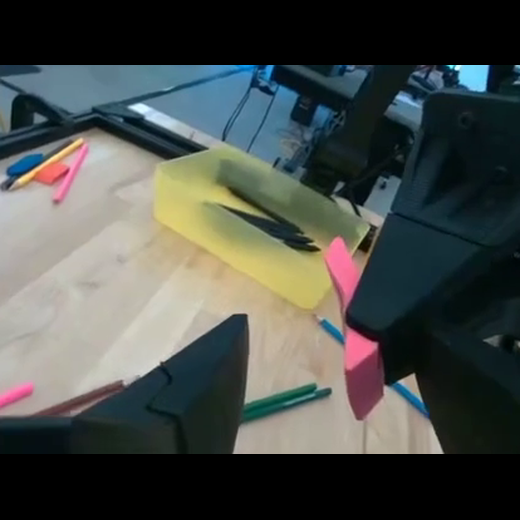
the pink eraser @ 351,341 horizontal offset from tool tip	0.4 cm right
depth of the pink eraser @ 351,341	10.1 cm
